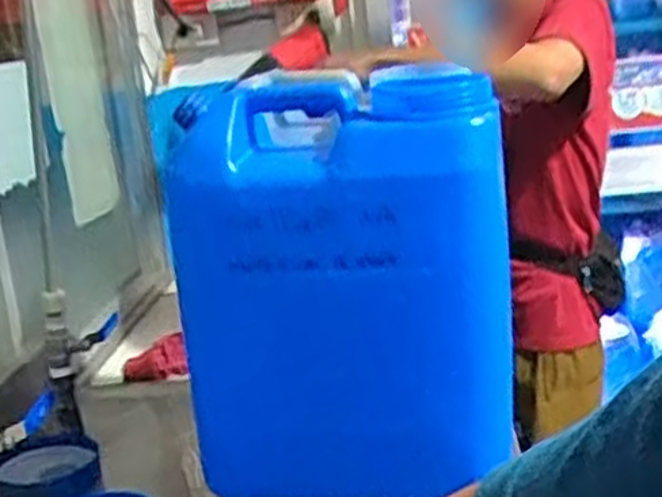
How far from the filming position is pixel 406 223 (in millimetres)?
878

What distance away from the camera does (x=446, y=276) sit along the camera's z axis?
90.0cm

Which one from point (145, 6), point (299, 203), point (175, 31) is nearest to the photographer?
point (299, 203)

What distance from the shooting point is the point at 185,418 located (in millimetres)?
1326

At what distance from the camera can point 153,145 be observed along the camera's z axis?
1.918 metres

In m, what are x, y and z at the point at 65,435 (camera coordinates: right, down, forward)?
(-0.319, 0.224, 1.141)

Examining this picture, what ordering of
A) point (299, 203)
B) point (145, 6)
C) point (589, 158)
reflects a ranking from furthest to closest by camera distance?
point (145, 6)
point (589, 158)
point (299, 203)

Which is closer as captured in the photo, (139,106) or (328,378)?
(328,378)

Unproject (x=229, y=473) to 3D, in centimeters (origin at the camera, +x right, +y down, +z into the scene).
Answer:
(-10.2, 22.6, 95.1)

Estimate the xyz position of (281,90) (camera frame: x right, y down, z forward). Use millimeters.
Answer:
(-52, -167, 1010)

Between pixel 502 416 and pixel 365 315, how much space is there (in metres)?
0.193

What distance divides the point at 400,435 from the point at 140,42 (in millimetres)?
1138

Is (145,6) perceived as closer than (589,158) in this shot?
No

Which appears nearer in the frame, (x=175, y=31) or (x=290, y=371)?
(x=290, y=371)

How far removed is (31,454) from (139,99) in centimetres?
92.5

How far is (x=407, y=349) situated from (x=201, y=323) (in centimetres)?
19.8

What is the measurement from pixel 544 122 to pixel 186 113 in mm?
706

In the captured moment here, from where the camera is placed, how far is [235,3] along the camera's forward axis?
82.45 inches

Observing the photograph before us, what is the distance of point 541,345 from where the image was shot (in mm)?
1557

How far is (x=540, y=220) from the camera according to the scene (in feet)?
4.995

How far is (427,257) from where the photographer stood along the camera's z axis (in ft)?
2.897

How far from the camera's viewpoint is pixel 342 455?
3.028 ft
